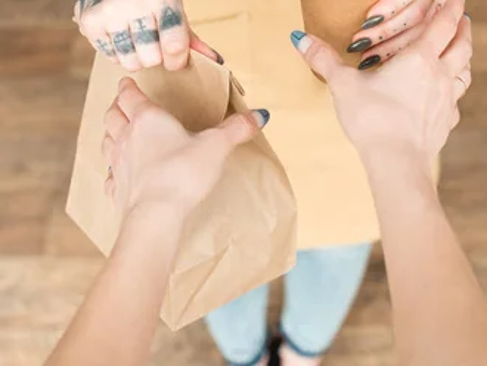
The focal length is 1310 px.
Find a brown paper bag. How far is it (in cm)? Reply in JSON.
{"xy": [223, 219], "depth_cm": 97.7}
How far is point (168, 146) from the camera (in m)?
0.893
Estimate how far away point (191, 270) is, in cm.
97.8
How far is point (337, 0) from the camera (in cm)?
92.3
